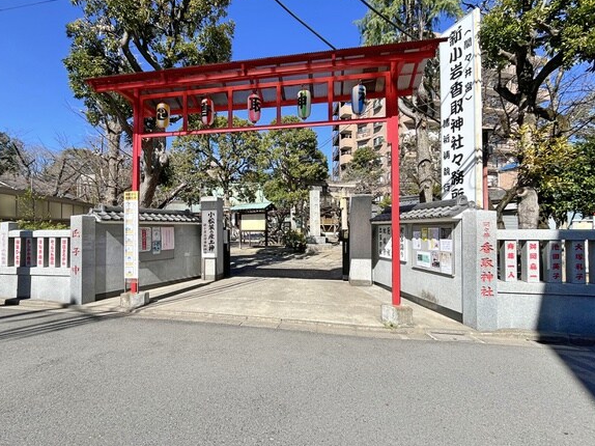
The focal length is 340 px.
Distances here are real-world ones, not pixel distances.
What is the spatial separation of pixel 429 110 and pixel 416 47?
6.56m

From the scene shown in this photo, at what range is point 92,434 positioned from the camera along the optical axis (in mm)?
2647

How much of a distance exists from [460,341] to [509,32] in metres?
6.04

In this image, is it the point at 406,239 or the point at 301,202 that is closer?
the point at 406,239

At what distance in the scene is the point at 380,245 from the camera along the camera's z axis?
10.5m

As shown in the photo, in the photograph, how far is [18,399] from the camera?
3.12 m

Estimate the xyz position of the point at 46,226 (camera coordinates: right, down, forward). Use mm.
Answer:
(-8466, 122, 10781)

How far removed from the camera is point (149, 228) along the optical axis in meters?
9.16

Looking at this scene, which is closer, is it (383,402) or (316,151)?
(383,402)

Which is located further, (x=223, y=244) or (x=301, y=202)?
(x=301, y=202)

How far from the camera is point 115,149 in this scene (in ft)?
38.3

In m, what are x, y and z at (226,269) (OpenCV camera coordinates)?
(-2.61, 1.68, 12.17)

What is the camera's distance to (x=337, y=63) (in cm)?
671

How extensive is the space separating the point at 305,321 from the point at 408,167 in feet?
59.9

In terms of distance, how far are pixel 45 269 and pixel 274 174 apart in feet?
57.6

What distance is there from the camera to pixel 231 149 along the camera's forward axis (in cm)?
2061

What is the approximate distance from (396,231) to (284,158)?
18.0 metres

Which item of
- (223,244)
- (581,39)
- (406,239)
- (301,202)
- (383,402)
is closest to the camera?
(383,402)

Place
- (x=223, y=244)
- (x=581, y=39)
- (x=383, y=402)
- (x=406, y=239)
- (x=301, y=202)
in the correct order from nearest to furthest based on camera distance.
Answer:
1. (x=383, y=402)
2. (x=581, y=39)
3. (x=406, y=239)
4. (x=223, y=244)
5. (x=301, y=202)

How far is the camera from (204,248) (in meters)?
11.5

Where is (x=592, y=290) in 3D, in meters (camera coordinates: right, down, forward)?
(4.72, 1.09, 5.85)

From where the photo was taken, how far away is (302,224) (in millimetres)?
24927

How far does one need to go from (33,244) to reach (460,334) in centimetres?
942
